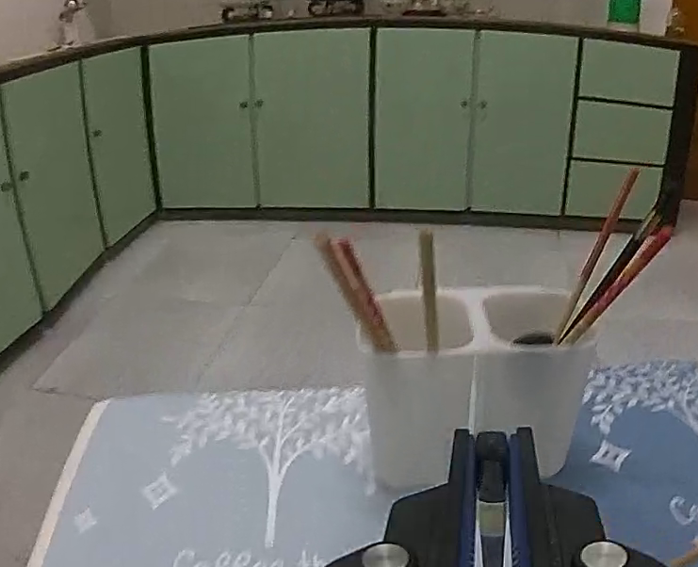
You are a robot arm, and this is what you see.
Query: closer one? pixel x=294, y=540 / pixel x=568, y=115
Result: Pixel x=294, y=540
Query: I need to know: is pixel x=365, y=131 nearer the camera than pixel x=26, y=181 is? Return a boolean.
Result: False
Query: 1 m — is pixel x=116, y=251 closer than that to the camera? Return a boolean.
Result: False
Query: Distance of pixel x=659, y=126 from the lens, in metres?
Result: 1.83 m
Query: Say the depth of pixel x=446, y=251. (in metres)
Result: 1.96 m
